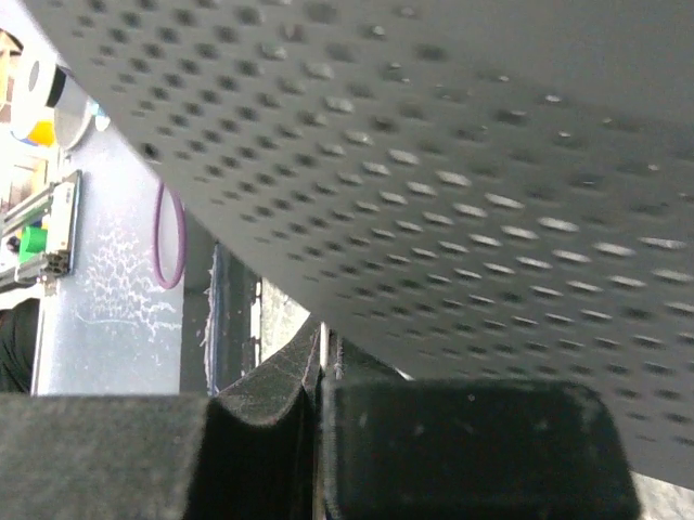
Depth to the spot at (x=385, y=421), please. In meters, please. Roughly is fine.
0.03 m
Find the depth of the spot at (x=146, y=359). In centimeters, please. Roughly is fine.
52 cm
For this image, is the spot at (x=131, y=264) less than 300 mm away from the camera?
nope
